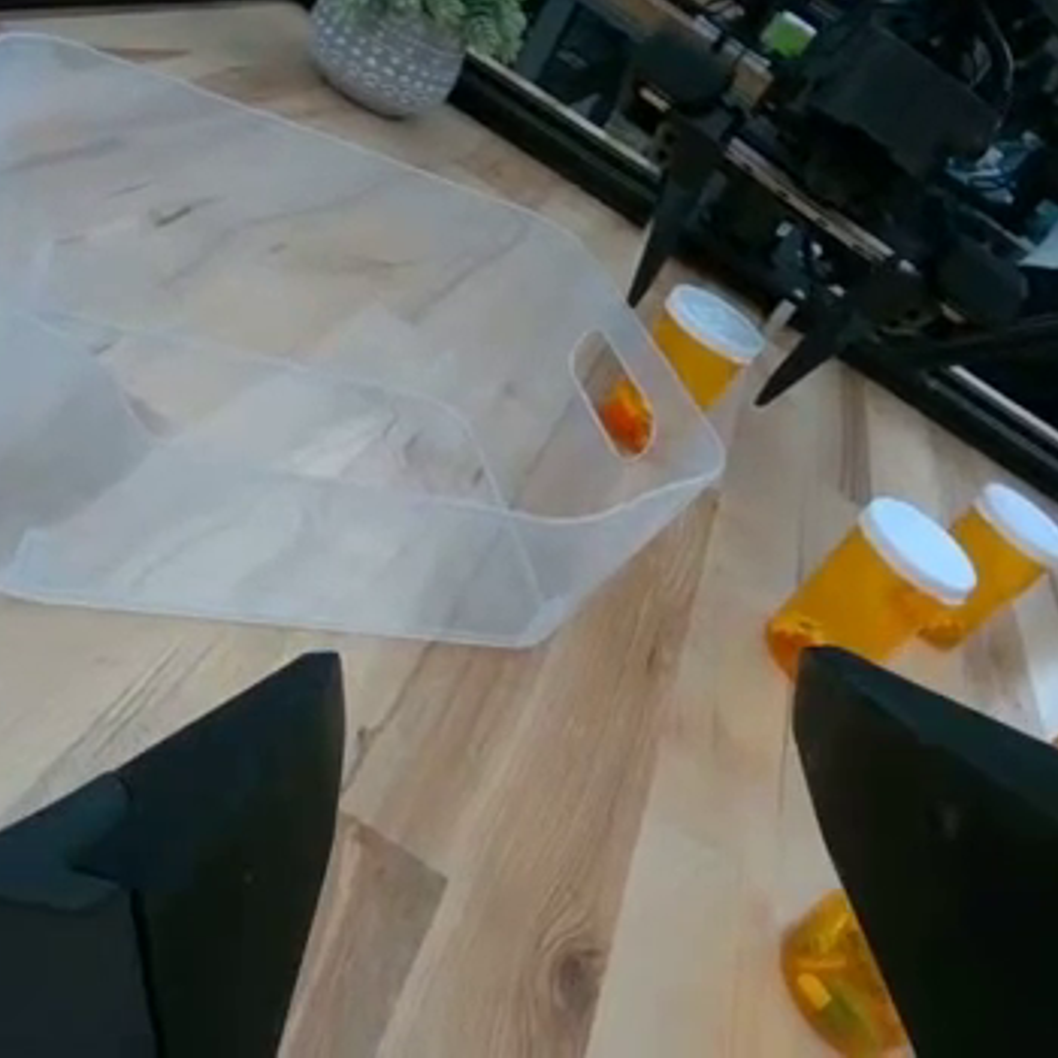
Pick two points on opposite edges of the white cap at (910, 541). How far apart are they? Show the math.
Actual size ≈ 4.5 cm
Edge pixels: (870, 501), (966, 597)
Size in pixels = √((966 - 870)² + (597 - 501)²) = 136 px
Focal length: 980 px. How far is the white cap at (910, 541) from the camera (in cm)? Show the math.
Distance from the camera = focal length × actual size / size in pixels = 980 × 4.5 / 136 = 32.4 cm
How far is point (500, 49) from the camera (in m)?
0.57
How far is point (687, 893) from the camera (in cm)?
26.5
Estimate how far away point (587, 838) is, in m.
0.26
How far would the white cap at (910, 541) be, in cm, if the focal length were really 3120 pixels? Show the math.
Distance from the camera = focal length × actual size / size in pixels = 3120 × 4.5 / 136 = 103.2 cm
